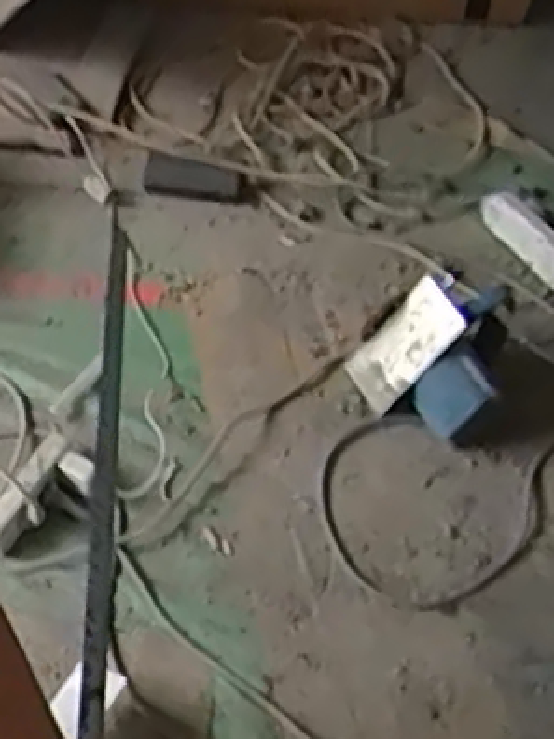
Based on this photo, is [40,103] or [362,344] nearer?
[362,344]

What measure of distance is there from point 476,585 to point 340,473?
0.784 ft

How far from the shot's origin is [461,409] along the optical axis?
1.52 metres

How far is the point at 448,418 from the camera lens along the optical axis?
1528 mm

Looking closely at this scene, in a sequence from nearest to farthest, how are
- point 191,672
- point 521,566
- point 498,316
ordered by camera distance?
point 191,672, point 521,566, point 498,316

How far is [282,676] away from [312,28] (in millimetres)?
1280

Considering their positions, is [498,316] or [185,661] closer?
[185,661]

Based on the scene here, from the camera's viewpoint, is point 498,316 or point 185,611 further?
point 498,316

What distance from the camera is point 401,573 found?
1379 millimetres

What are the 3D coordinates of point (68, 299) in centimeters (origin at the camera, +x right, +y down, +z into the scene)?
(-30.6, -10.2, 159.3)

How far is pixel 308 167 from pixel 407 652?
0.88 m

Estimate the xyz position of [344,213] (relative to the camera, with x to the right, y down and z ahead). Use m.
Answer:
(0.103, -0.243, 1.810)

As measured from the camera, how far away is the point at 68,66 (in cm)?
193.8

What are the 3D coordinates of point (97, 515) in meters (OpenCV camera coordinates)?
(-0.230, 0.188, 1.376)

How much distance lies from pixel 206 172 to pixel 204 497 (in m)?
0.62

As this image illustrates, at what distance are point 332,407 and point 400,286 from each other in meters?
0.25

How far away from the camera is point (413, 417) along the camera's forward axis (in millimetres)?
1546

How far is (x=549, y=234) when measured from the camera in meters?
1.79

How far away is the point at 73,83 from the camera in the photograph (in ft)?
6.36

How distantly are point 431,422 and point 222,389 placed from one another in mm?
296

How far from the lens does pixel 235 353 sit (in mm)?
1632

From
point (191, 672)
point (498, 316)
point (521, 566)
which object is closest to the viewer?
point (191, 672)

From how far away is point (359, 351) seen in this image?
5.282 feet
